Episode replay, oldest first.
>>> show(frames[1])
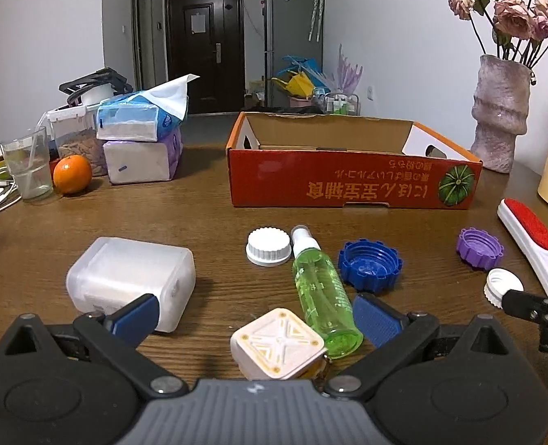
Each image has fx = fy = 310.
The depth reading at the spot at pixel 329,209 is 14 inches.
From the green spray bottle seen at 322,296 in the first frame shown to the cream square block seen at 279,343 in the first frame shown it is 2 inches.
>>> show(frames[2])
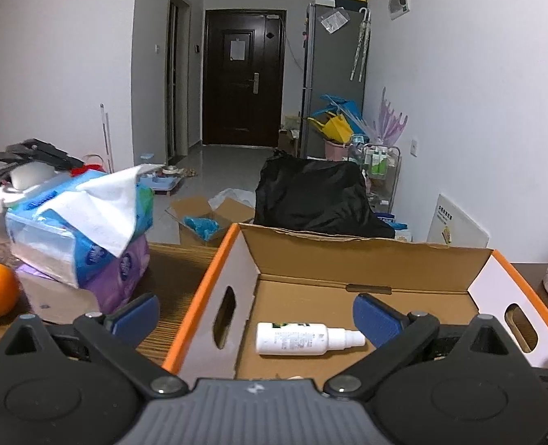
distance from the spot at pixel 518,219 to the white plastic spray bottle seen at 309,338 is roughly 36 inches
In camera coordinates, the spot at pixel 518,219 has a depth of 29 inches.
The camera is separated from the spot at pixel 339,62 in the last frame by 97 inches.
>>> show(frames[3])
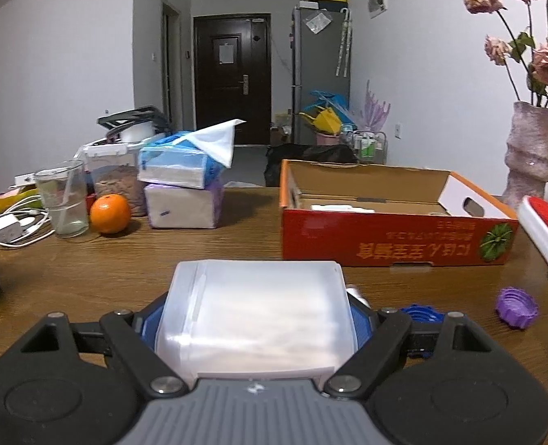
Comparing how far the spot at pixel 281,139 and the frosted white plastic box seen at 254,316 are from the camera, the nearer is the frosted white plastic box seen at 254,316.
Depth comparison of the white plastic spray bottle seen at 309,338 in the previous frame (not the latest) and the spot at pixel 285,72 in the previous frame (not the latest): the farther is the spot at pixel 285,72 in the previous frame (not the latest).
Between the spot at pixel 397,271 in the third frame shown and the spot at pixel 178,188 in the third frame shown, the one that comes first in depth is the spot at pixel 397,271 in the third frame shown.
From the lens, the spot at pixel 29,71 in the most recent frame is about 79 inches away.
